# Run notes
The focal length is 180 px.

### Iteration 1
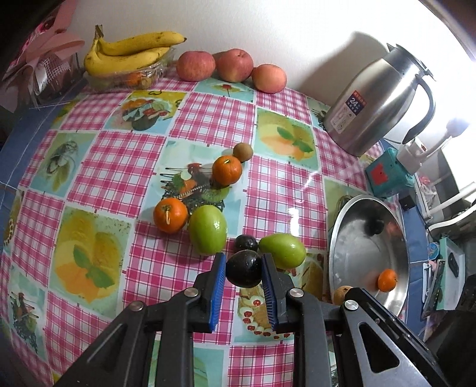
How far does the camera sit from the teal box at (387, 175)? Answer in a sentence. In this image, the depth of the teal box at (387, 175) is roughly 10.3 inches.

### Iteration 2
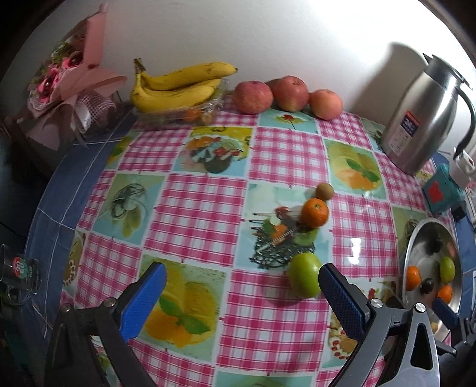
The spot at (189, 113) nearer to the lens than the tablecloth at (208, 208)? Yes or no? no
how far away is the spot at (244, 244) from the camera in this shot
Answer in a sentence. The camera is separated from the spot at (244, 244) by 8.6 inches.
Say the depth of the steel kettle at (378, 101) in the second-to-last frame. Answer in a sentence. Seen from the camera, the steel kettle at (378, 101) in the second-to-last frame lies at a depth of 8.3 inches.
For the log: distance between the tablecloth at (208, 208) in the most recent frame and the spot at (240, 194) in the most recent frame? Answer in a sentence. distance from the tablecloth at (208, 208) in the most recent frame to the spot at (240, 194) in the most recent frame is roughly 1.9 inches

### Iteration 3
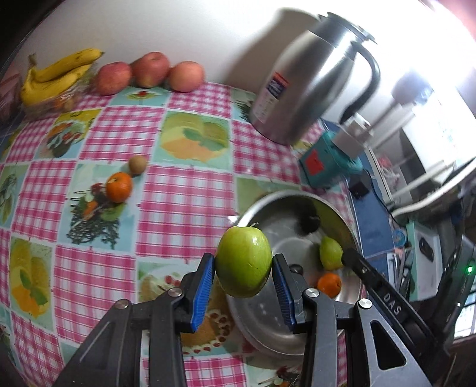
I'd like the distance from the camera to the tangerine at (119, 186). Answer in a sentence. The depth of the tangerine at (119, 186) is 6.8 inches.
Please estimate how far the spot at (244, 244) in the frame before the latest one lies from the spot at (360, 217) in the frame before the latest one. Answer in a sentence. In the real scene, the spot at (244, 244) in the frame before the latest one and the spot at (360, 217) in the frame before the latest one are separated by 6.9 inches, point to point.
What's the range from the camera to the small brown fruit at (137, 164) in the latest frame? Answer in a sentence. The range from the camera to the small brown fruit at (137, 164) in the latest frame is 7.8 inches.
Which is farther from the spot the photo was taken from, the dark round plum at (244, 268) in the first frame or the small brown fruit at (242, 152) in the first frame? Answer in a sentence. When the dark round plum at (244, 268) in the first frame and the small brown fruit at (242, 152) in the first frame are compared by camera distance, the farther is the small brown fruit.
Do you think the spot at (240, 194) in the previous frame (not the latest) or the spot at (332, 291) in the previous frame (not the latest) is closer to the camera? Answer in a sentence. The nearer to the camera, of the spot at (240, 194) in the previous frame (not the latest) and the spot at (332, 291) in the previous frame (not the latest), is the spot at (332, 291) in the previous frame (not the latest).
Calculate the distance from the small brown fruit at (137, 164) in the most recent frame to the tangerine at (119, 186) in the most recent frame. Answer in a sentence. Measured point to point, the small brown fruit at (137, 164) in the most recent frame and the tangerine at (119, 186) in the most recent frame are 1.6 inches apart.
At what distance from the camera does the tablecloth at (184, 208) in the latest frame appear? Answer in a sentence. The estimated depth of the tablecloth at (184, 208) in the latest frame from the camera is 8.7 inches.
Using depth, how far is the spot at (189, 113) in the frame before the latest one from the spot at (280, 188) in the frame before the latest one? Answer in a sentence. A straight line from the spot at (189, 113) in the frame before the latest one to the spot at (280, 188) in the frame before the latest one would be 8.5 inches long.
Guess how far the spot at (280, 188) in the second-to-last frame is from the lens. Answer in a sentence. The camera is separated from the spot at (280, 188) in the second-to-last frame by 9.9 inches.
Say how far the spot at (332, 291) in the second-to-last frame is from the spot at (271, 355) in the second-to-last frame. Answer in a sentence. The estimated distance from the spot at (271, 355) in the second-to-last frame to the spot at (332, 291) in the second-to-last frame is 5.4 inches.
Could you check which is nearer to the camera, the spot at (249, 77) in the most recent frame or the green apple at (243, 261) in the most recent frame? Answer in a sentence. When the spot at (249, 77) in the most recent frame and the green apple at (243, 261) in the most recent frame are compared by distance to the camera, the closer is the green apple at (243, 261) in the most recent frame.
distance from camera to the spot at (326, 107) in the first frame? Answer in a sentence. The range from the camera to the spot at (326, 107) in the first frame is 14.9 inches.
